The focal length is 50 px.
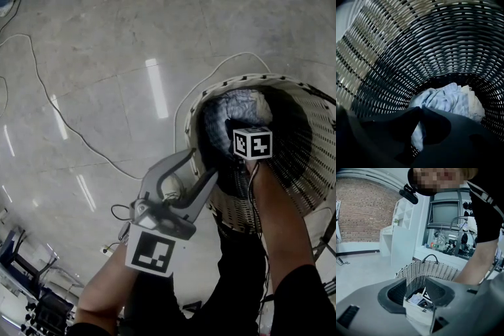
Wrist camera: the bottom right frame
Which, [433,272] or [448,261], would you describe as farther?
[448,261]

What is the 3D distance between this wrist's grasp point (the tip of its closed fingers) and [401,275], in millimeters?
144

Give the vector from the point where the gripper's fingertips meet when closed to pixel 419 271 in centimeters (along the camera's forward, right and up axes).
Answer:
(24.6, 0.1, -8.9)

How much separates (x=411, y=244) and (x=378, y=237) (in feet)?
3.986

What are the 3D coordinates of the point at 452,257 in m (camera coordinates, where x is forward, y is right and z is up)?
(1.013, 0.744, -0.120)

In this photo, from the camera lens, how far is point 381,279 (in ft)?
1.637

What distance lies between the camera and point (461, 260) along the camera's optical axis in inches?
34.80

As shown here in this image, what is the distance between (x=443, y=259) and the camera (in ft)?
3.180

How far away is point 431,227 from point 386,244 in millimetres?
1351

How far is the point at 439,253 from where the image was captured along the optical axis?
1.153 metres

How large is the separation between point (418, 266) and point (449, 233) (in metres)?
1.405

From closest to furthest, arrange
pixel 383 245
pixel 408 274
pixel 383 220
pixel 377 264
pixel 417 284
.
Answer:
pixel 408 274
pixel 417 284
pixel 377 264
pixel 383 245
pixel 383 220

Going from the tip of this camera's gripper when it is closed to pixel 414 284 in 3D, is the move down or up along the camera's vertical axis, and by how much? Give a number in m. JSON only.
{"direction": "down", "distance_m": 0.192}

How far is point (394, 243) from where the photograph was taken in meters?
0.774

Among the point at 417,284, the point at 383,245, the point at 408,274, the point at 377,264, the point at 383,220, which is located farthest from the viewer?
the point at 383,220

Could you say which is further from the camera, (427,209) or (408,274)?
(427,209)

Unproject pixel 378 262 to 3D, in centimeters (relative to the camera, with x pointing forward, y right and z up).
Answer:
(83.0, -88.2, -22.8)

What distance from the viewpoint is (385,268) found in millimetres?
758

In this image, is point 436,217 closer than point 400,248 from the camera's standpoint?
No

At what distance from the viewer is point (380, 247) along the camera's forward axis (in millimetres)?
1246

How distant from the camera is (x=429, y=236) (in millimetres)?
1620

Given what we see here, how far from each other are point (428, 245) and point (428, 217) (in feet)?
2.774

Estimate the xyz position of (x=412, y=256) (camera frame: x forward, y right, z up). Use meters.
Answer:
(1.260, -0.207, -0.107)

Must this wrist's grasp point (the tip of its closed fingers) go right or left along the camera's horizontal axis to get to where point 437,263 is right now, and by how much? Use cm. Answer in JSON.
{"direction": "right", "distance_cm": 14.8}

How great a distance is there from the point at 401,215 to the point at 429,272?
1662mm

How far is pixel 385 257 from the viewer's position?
111.3 centimetres

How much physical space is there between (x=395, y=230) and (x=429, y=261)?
727 mm
